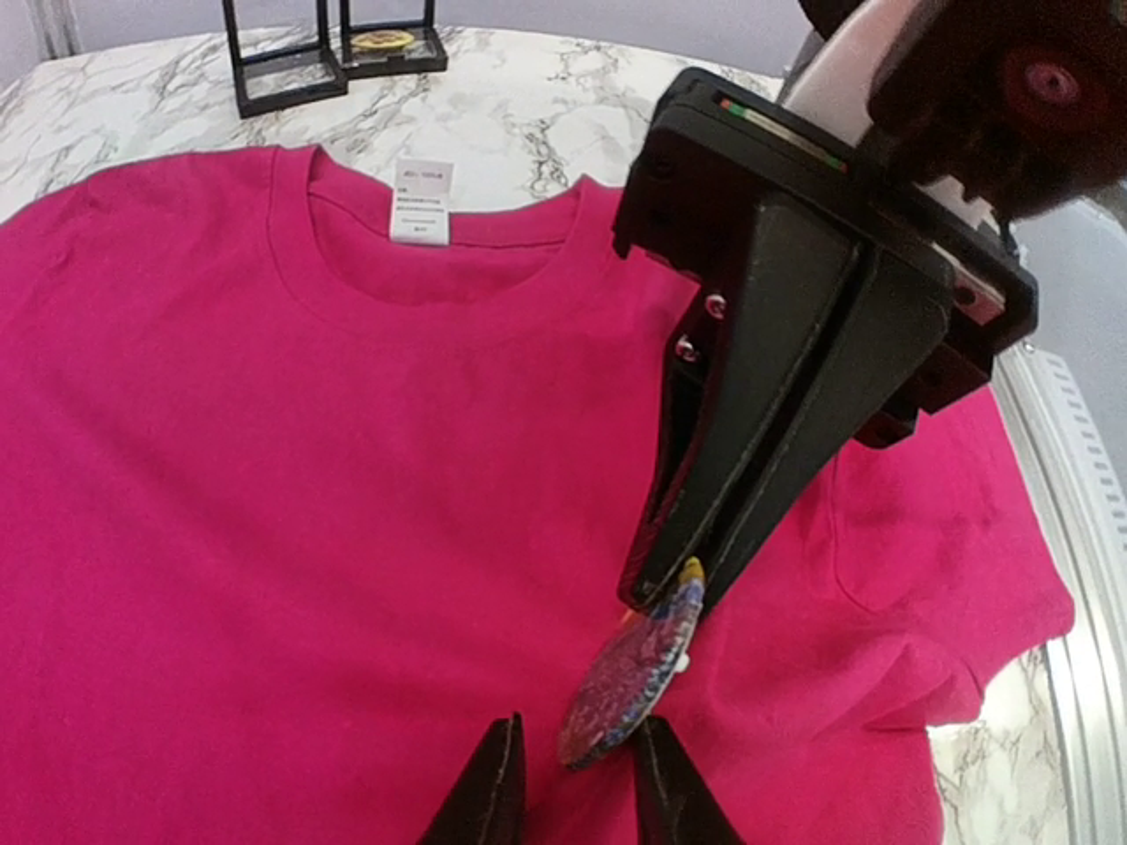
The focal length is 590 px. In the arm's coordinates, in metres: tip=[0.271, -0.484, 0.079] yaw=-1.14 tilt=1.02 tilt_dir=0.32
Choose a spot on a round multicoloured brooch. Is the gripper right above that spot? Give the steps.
Round multicoloured brooch: pixel (631, 673)
Going straight down, the gripper lands at: (580, 743)
Gap right in the picture: about 0.007 m
Gap up in the picture: about 0.010 m
Picture right, in the arm's axes = (cos(yaw), sin(yaw)) = (cos(-1.14), sin(-1.14)) = (0.418, -0.909)
Picture up, in the arm's axes = (-sin(yaw), cos(yaw)) = (0.909, 0.418)
Move = gap right * picture right + gap up * picture up = 0.007 * (0.418, -0.909) + 0.010 * (0.909, 0.418) = (0.012, -0.002) m
Goal = tip + move = (0.271, -0.484) + (0.012, -0.002) = (0.283, -0.486) m
Distance to move = sqrt(0.012^2 + (-0.002)^2) = 0.012 m
Lined up (within 0.02 m)? 0.012 < 0.02, so yes
